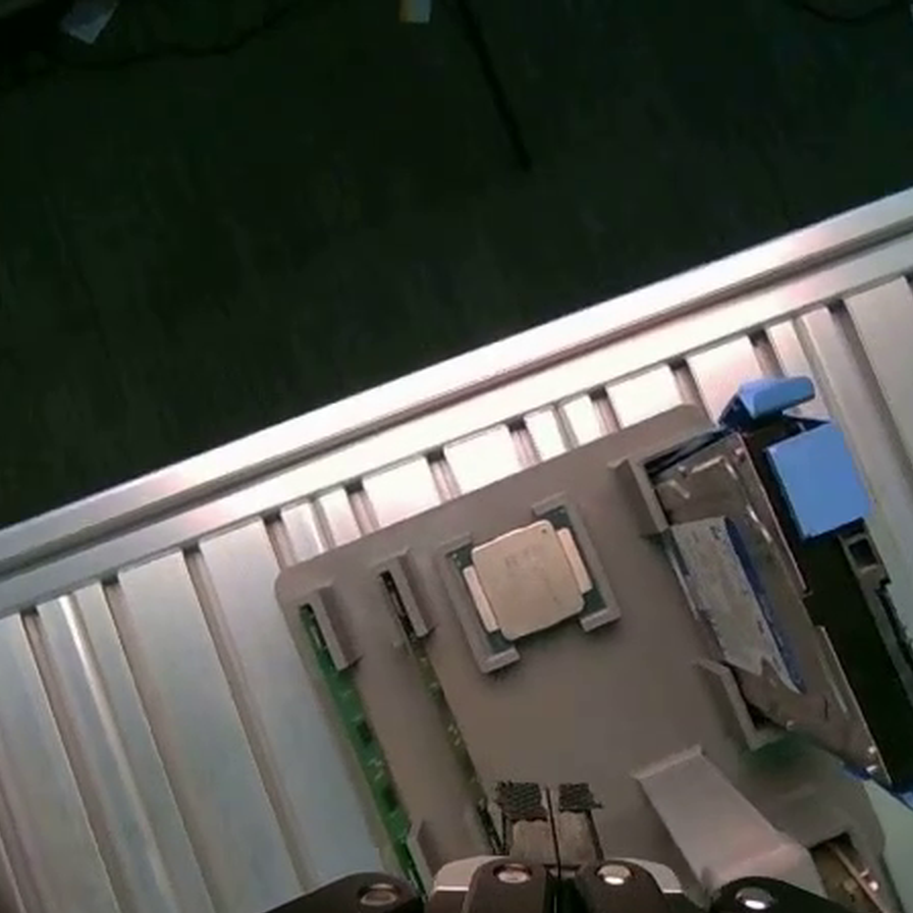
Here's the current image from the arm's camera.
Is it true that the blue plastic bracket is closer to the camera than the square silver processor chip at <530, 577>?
yes
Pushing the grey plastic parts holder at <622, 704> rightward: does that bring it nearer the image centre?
no
